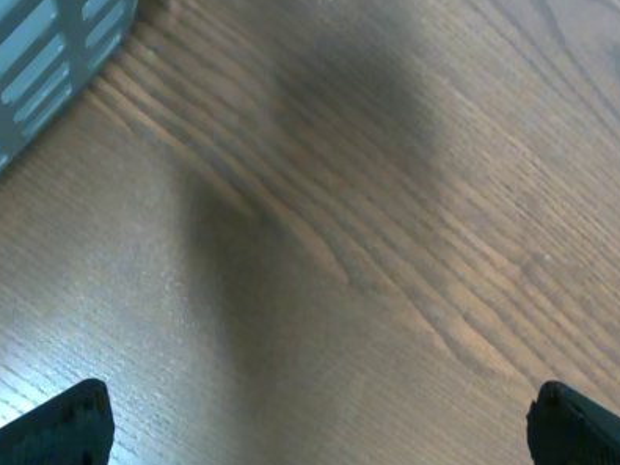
Tell me the distance from the viewpoint to the spot at 605,187. In centimetres, please.
approximately 34.2 cm

Please verify whether the lens is less than 10 cm from the spot at 504,90.
no

what is distance of the spot at 459,456 to the camera
In centimetres, please.
approximately 28.4 cm

The spot at 24,446 — depth, in centimetres?
approximately 7.1 cm

So is the spot at 606,227 further from the camera than 60 cm, would you say?
no

what is distance of the spot at 244,278 to the camera
In centimetres, please.
approximately 26.3 cm

